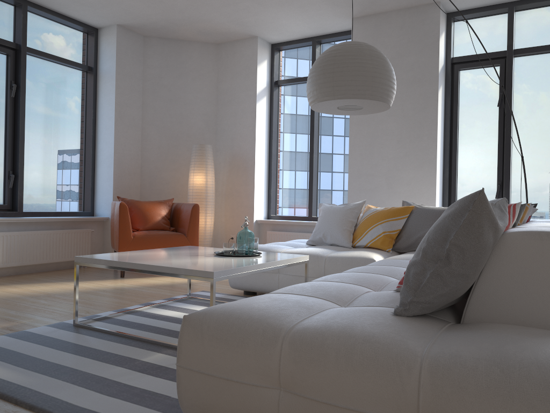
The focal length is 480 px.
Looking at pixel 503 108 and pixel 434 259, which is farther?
pixel 503 108

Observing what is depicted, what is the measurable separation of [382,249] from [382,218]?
303 millimetres

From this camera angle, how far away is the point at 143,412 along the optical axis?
1.76 metres

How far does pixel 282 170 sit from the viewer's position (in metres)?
6.56

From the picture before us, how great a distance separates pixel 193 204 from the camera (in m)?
5.33

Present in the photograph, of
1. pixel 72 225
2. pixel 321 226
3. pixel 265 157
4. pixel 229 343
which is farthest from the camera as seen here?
pixel 265 157

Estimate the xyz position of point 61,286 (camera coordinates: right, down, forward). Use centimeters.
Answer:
(-197, 74, 440)

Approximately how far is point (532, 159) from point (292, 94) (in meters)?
3.05

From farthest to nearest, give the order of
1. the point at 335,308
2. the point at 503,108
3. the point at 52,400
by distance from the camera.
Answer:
the point at 503,108
the point at 52,400
the point at 335,308

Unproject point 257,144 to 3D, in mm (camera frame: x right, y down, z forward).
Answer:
(-237, -816, 6263)

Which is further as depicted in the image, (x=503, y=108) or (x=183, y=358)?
(x=503, y=108)

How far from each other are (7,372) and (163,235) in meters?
3.06

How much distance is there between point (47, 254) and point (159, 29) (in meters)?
3.08

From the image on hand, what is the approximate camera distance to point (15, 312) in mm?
3332

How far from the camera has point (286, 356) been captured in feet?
4.68

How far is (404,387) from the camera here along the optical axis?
4.08ft

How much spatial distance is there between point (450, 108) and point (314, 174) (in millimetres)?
1827

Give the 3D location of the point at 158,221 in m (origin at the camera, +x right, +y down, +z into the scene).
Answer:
(-1.32, 0.17, 5.40)

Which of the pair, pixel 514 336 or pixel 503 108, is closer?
pixel 514 336

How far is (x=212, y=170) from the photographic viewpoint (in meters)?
6.09

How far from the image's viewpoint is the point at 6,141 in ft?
17.1

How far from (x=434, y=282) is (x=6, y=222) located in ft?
15.5

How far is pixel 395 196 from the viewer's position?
208 inches
